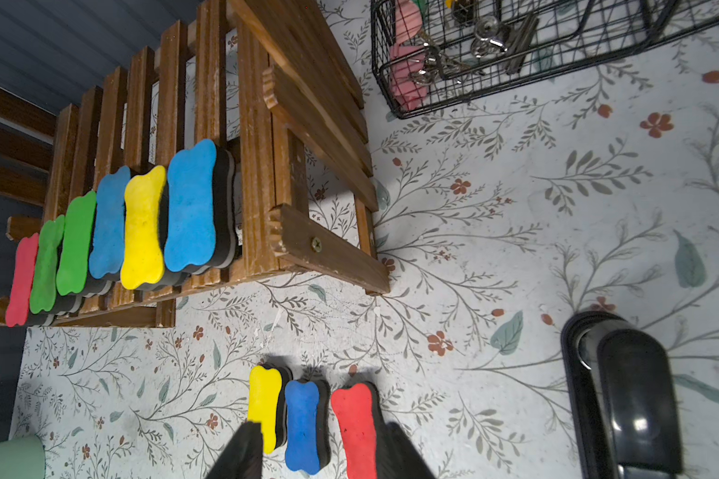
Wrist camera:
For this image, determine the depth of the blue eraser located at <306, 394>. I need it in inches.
11.2
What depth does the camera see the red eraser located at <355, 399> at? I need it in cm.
26.4
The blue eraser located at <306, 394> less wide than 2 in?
Yes
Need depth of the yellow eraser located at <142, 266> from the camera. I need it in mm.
188
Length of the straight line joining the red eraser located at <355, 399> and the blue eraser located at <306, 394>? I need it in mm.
48
